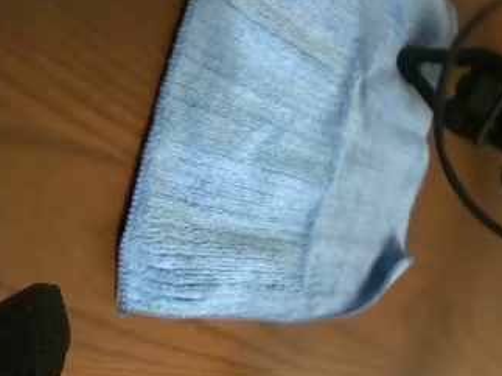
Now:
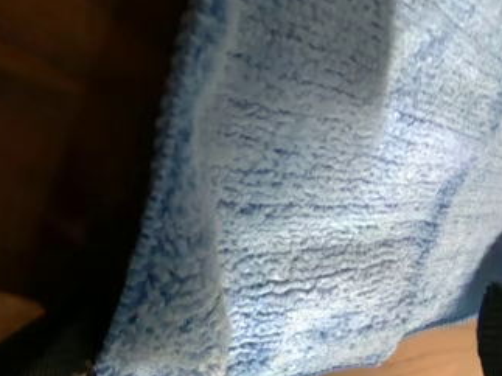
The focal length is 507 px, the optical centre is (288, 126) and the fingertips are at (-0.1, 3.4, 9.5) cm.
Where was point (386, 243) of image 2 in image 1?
[274, 239]
